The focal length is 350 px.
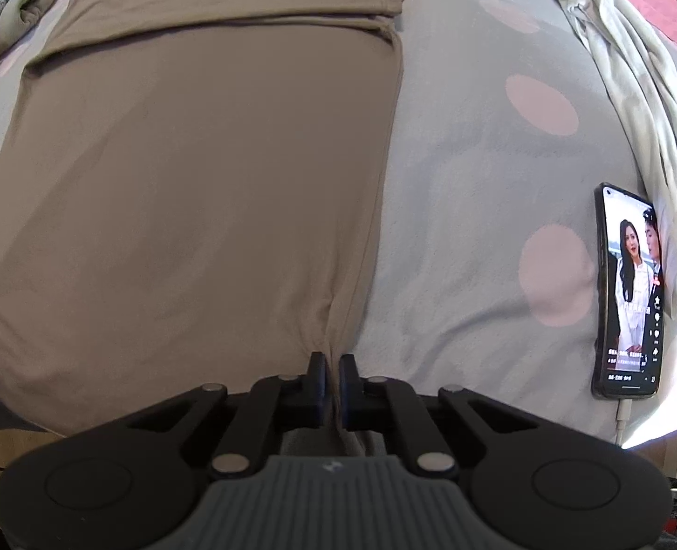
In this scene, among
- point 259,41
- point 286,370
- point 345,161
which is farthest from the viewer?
point 259,41

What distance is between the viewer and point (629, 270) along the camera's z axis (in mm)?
190

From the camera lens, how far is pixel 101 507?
1.48 inches

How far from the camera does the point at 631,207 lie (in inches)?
7.96

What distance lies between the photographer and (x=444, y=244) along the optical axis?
7.61 inches

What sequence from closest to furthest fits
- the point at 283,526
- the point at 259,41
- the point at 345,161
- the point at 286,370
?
the point at 283,526
the point at 286,370
the point at 345,161
the point at 259,41

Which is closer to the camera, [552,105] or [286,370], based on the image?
[286,370]

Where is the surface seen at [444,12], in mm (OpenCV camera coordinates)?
(102, -255, 259)

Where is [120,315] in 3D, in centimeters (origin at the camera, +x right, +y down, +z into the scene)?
(-12.7, 2.3, 17.5)

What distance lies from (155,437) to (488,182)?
0.220m

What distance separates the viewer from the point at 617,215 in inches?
7.94

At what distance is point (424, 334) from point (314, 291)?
62 mm

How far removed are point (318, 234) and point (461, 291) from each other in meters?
0.085

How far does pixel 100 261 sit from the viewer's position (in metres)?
0.181

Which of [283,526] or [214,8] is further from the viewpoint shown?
[214,8]

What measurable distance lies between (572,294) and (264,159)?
21.2cm

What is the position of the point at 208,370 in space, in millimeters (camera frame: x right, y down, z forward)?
(-68, 49, 169)

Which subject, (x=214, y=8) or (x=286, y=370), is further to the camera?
(x=214, y=8)

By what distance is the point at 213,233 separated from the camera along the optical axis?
0.188 m

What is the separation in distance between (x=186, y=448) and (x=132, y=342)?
0.461 feet

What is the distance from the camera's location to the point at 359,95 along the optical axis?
0.217m

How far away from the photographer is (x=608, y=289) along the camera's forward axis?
188mm

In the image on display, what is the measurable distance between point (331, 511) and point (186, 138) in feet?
0.736
